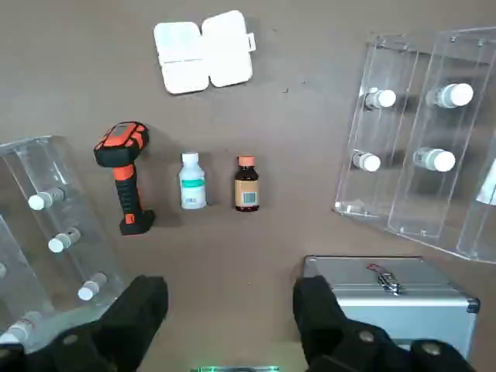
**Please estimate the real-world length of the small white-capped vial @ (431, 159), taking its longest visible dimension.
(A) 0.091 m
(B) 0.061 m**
(B) 0.061 m

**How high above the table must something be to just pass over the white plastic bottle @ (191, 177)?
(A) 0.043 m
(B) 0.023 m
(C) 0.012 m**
(A) 0.043 m

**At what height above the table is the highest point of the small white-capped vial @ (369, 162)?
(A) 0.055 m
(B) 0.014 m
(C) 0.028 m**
(A) 0.055 m

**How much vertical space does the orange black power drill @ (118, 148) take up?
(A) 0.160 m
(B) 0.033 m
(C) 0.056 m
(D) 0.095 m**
(D) 0.095 m

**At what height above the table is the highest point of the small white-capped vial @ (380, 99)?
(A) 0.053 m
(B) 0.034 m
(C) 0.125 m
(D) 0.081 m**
(A) 0.053 m

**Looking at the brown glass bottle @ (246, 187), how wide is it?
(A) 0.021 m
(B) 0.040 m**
(B) 0.040 m

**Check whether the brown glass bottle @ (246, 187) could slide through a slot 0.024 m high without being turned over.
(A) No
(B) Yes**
(A) No

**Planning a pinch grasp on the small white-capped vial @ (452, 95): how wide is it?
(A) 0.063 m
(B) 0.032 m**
(B) 0.032 m

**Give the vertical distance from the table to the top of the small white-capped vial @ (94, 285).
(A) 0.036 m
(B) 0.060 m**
(B) 0.060 m

